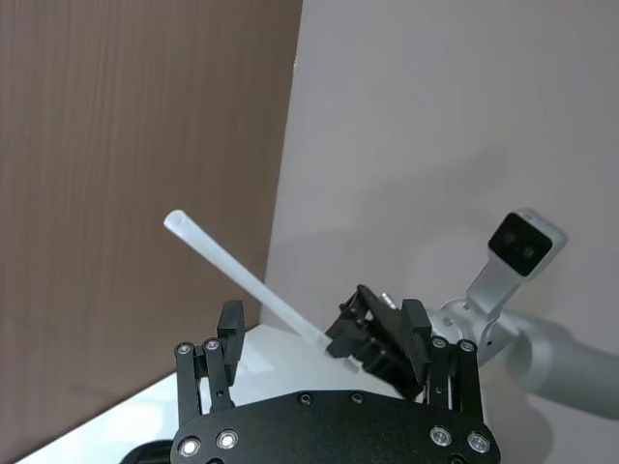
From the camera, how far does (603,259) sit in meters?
0.598

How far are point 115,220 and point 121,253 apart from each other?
0.145 feet

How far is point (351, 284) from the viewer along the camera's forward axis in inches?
31.65

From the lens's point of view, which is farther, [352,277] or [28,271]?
[352,277]

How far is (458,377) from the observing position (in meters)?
0.145

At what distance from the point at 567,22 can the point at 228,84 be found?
20.06 inches

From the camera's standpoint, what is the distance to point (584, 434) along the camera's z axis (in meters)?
0.589

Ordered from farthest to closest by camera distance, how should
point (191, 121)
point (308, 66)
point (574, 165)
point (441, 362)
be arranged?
1. point (308, 66)
2. point (574, 165)
3. point (191, 121)
4. point (441, 362)

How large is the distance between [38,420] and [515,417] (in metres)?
0.682

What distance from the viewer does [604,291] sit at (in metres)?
0.606

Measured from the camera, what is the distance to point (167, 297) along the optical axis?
1.840 ft

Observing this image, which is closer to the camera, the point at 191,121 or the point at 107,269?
the point at 107,269

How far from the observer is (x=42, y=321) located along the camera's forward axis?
39.6 cm

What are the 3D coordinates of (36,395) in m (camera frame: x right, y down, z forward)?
(-0.295, 0.175, 0.408)

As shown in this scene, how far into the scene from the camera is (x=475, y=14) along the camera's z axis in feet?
1.990

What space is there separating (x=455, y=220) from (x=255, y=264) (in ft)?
1.291

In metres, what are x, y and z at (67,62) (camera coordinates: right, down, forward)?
(-0.228, -0.162, 0.355)

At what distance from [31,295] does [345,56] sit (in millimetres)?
619

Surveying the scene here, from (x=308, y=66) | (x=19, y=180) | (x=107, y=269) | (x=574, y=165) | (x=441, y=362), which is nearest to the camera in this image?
(x=441, y=362)

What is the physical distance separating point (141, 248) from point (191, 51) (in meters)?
0.264

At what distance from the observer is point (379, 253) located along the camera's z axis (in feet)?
2.514

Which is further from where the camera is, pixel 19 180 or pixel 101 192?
pixel 101 192

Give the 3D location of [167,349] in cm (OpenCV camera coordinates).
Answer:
(-21.9, 17.9, 58.7)
